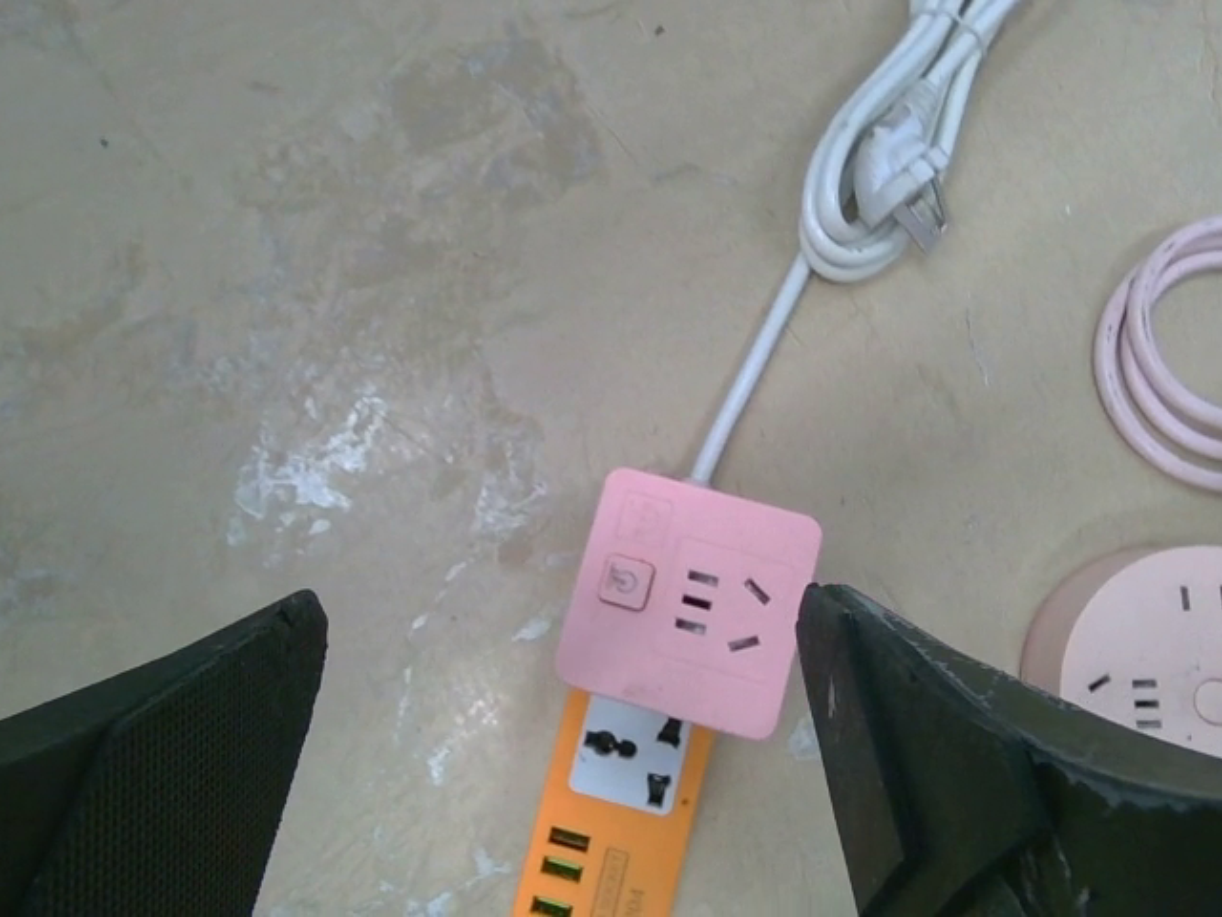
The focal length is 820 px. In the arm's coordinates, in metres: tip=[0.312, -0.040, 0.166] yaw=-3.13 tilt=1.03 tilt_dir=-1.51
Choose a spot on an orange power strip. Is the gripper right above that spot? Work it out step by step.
Orange power strip: pixel (602, 868)
Spot straight below the gripper: (602, 607)
Error right in the image ≈ -0.004 m
Error up in the image ≈ -0.080 m
Image right, in the arm's axes = (cos(yaw), sin(yaw)) = (cos(-3.13), sin(-3.13)) = (-1.000, -0.012)
Image up, in the arm's axes = (-sin(yaw), cos(yaw)) = (0.012, -1.000)
Move = error right · image right + error up · image up = -0.004 · (-1.000, -0.012) + (-0.080) · (0.012, -1.000) = (0.003, 0.080) m
Goal = tip + move = (0.312, -0.040) + (0.003, 0.080) = (0.315, 0.040) m
Length of the move = √(0.003² + 0.080²) = 0.080 m
Lined up (within 0.02 m)? 0.080 ≥ 0.02, so no
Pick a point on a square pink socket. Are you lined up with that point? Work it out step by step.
Square pink socket: pixel (697, 558)
Spot straight below the gripper: (602, 607)
Error right in the image ≈ 0.025 m
Error up in the image ≈ 0.013 m
Image right, in the arm's axes = (cos(yaw), sin(yaw)) = (cos(-3.13), sin(-3.13)) = (-1.000, -0.012)
Image up, in the arm's axes = (-sin(yaw), cos(yaw)) = (0.012, -1.000)
Move = error right · image right + error up · image up = 0.025 · (-1.000, -0.012) + 0.013 · (0.012, -1.000) = (-0.025, -0.013) m
Goal = tip + move = (0.312, -0.040) + (-0.025, -0.013) = (0.287, -0.053) m
Length of the move = √((-0.025)² + (-0.013)²) = 0.028 m
Lined up (within 0.02 m)? 0.028 ≥ 0.02, so no
